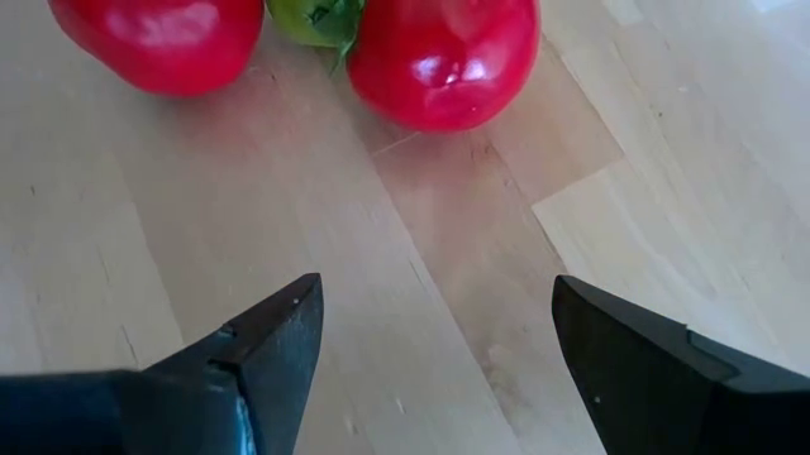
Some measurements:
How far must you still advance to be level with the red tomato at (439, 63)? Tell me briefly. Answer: To be level with the red tomato at (439, 63), the gripper must still advance 4.1 centimetres.
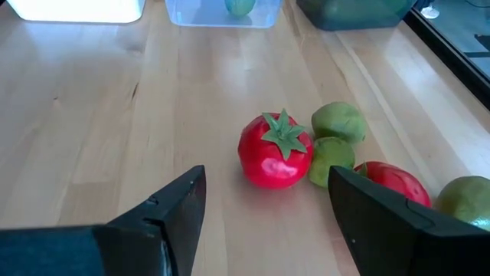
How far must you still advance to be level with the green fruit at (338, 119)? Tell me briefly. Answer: To be level with the green fruit at (338, 119), the gripper must still advance 16.0 centimetres.
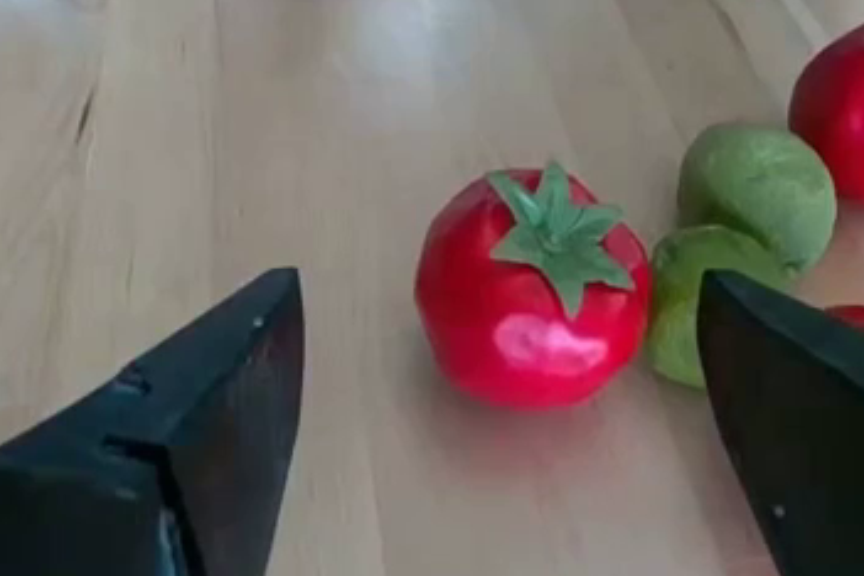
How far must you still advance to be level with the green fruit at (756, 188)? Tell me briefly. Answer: To be level with the green fruit at (756, 188), the gripper must still advance 15.3 centimetres.
